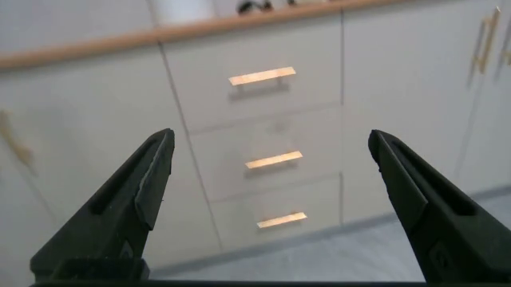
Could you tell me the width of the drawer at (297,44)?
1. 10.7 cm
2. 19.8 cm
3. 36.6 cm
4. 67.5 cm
2
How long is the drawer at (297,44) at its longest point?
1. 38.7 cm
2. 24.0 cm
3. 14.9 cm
1
